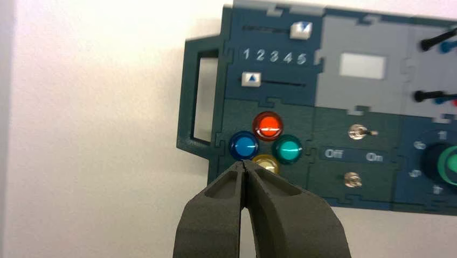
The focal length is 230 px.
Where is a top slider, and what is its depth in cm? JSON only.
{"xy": [300, 29], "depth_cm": 23.7}
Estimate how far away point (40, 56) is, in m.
0.33
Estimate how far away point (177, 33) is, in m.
0.33
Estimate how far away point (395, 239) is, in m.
0.35
